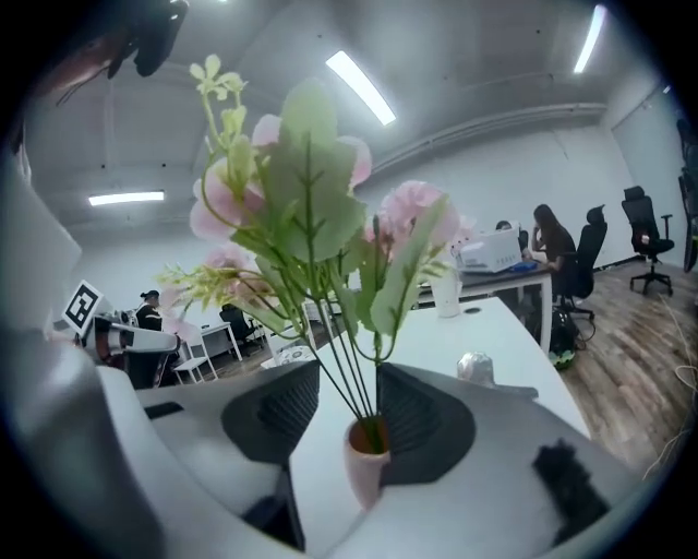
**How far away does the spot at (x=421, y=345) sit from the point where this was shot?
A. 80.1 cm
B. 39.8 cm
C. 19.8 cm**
B

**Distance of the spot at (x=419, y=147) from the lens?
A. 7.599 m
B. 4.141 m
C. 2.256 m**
C

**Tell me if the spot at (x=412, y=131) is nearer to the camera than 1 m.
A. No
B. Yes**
A

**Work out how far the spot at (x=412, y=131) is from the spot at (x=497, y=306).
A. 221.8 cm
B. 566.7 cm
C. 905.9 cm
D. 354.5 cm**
D

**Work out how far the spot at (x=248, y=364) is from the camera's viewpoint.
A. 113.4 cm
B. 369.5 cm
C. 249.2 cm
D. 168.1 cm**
C

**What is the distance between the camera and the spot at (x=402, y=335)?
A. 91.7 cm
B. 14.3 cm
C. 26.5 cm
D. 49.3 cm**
D

